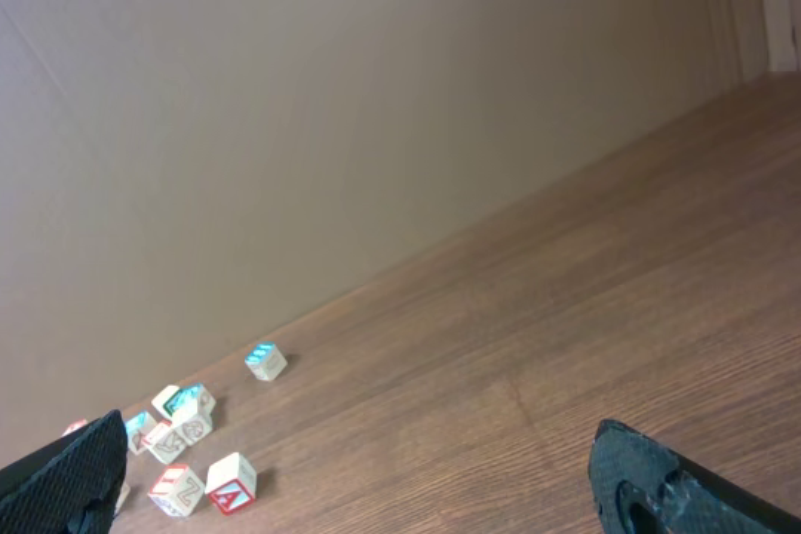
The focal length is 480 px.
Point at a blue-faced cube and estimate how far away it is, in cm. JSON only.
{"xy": [266, 362], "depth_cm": 54.0}
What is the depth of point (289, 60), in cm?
53.7
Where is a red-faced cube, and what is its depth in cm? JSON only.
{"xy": [233, 476], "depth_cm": 37.7}
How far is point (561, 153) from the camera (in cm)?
60.5
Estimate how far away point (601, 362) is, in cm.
33.4
